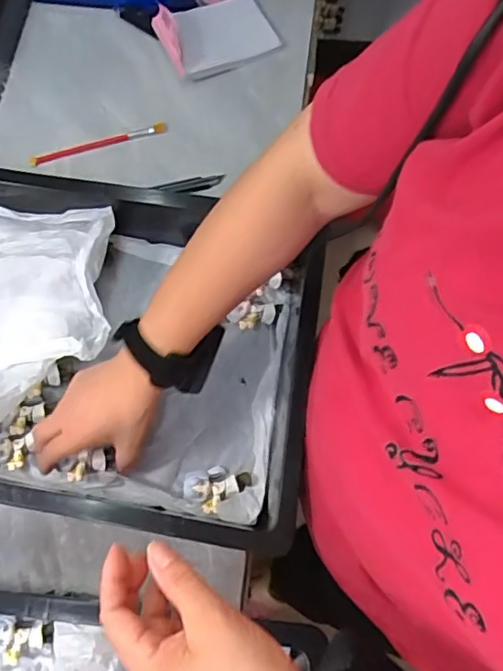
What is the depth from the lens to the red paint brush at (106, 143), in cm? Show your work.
Edges: (30, 163), (166, 126)
True size across the view ≈ 16.5 cm
Size in the image = sqrt((166 - 30)^2 + (163 - 126)^2) = 141 px
Focal length ≈ 570 px
Depth = focal length * true size / size in the image = 570 * 16.5 / 141 = 66.7 cm
